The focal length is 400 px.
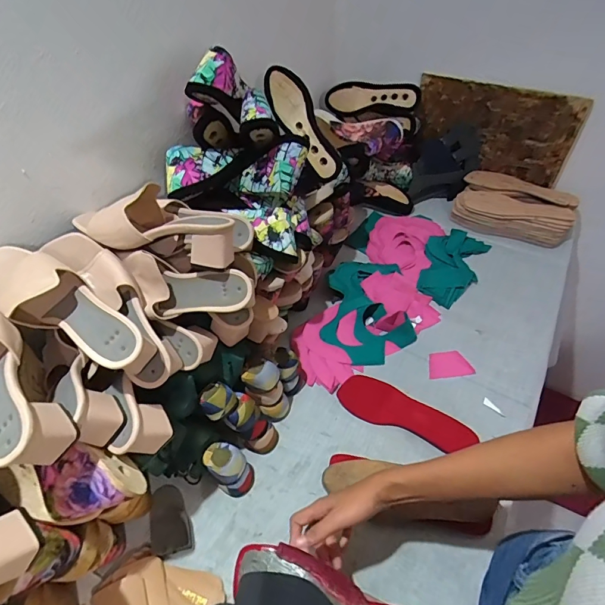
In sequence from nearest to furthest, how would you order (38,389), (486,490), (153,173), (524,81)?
1. (486,490)
2. (38,389)
3. (153,173)
4. (524,81)

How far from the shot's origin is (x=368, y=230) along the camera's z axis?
3.411 ft

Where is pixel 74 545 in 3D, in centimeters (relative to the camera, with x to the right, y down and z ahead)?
(-26.8, 28.5, 47.4)

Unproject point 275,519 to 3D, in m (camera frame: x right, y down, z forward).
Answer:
(-0.040, 0.323, 0.602)

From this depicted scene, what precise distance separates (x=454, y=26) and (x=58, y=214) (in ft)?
2.309

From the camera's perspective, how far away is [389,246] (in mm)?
941

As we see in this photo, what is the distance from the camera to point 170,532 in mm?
584

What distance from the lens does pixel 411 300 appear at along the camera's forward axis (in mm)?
841

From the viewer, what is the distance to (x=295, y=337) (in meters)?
0.818

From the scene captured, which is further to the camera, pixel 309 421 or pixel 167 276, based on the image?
pixel 309 421

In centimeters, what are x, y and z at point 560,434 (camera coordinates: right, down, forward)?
(25.1, 12.9, 39.3)

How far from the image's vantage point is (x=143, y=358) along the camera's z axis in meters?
0.513

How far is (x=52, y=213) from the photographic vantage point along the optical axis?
1.812 ft

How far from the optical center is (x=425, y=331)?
0.792 m

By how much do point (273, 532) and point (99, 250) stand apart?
0.469m

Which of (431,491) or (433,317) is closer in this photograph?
(431,491)

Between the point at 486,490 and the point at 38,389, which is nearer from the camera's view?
the point at 486,490

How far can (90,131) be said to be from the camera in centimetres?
57.2

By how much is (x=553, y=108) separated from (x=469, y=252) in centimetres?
33.0

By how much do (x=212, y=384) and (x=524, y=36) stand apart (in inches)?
28.06

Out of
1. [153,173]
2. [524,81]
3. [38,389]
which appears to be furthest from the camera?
[524,81]

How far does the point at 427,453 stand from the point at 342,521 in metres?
0.242

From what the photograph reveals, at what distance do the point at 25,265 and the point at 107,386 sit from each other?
0.595 ft
